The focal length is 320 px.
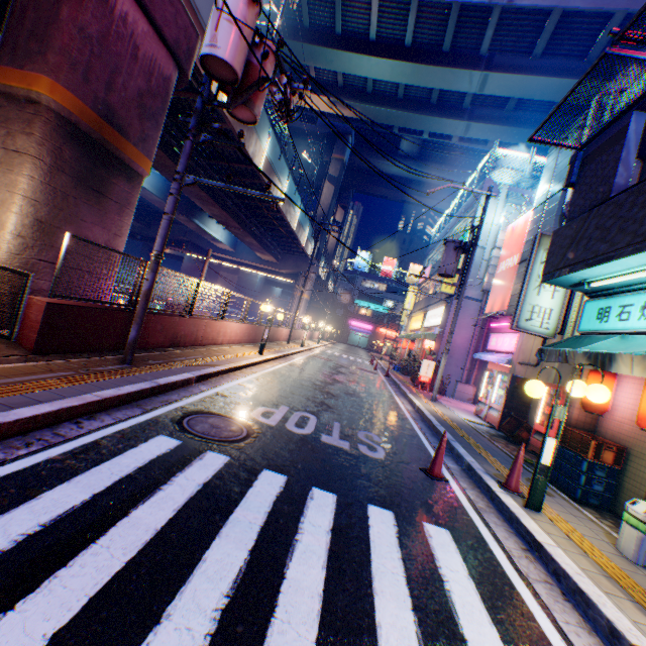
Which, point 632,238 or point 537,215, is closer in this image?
point 632,238

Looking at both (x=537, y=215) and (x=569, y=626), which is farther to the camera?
(x=537, y=215)

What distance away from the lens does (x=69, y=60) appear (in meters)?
6.43

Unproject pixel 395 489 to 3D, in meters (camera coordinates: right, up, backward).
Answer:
(1.10, -2.53, -4.91)

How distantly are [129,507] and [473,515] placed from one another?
453cm

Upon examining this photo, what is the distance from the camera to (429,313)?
24.7 metres

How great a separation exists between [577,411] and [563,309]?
549 centimetres

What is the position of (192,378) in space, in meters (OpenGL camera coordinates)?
(-2.97, -1.25, -7.33)

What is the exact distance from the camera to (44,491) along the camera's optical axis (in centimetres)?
289

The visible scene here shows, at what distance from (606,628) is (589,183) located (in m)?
7.44

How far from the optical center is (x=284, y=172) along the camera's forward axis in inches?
858

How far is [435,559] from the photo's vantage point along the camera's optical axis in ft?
11.3

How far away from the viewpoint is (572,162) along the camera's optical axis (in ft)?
24.3

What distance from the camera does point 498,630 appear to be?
273cm

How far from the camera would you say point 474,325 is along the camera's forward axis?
59.6 feet

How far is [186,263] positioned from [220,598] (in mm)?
53015

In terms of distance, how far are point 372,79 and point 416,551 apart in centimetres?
3305

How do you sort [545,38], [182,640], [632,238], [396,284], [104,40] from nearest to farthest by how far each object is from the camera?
[182,640] < [632,238] < [104,40] < [545,38] < [396,284]

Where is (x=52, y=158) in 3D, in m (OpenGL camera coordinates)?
(-5.56, 3.38, -6.65)

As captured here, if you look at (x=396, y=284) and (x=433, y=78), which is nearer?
(x=433, y=78)

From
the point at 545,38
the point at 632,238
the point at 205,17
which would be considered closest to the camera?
the point at 632,238

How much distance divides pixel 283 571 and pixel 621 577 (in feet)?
13.1

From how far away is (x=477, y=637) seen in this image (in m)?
2.60
